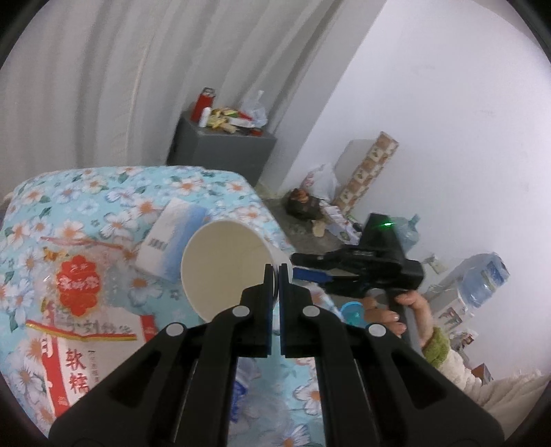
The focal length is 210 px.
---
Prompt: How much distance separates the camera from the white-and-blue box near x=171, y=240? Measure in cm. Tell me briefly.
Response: 30.2 centimetres from the camera.

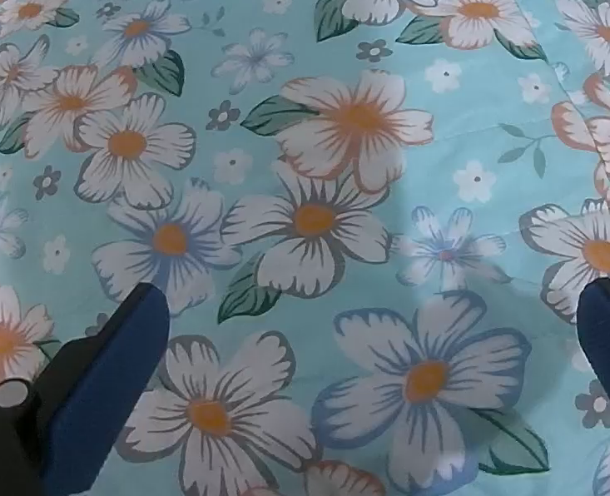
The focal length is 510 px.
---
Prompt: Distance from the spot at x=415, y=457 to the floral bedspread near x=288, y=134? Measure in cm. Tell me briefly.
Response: I'd say 14.9 centimetres.

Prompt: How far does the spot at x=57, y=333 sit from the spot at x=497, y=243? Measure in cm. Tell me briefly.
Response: ~19.0 centimetres

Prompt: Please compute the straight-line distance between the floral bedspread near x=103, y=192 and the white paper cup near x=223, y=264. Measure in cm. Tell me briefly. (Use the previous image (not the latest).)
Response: Best guess: 34.4 centimetres.

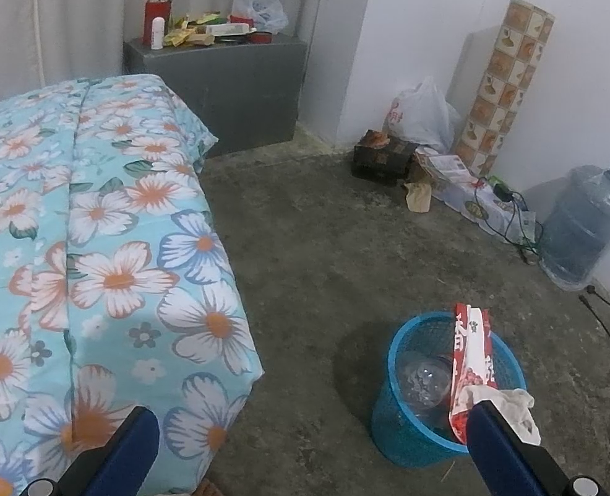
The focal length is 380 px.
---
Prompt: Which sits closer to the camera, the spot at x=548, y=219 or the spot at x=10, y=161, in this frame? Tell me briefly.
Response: The spot at x=10, y=161 is in front.

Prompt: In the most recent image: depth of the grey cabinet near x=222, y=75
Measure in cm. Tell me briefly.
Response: Its depth is about 108.9 centimetres.

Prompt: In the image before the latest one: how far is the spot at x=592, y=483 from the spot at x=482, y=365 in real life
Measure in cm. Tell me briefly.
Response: Straight line: 5.9 centimetres.

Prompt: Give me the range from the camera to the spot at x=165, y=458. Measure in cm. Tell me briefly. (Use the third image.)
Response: That's 15.6 centimetres.

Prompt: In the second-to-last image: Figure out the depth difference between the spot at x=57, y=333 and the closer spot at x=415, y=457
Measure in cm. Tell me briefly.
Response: By about 5.3 centimetres.

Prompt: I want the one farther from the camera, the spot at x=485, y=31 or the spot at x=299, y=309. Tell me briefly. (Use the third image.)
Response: the spot at x=485, y=31

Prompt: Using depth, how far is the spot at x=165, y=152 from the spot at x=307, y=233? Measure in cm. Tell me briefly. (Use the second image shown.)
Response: My estimate is 8.3 centimetres.

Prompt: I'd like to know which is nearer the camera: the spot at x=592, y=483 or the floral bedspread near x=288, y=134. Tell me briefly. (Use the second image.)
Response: That's the spot at x=592, y=483.

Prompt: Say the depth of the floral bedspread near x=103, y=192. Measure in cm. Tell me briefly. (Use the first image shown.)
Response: Roughly 30.4 centimetres from the viewpoint.

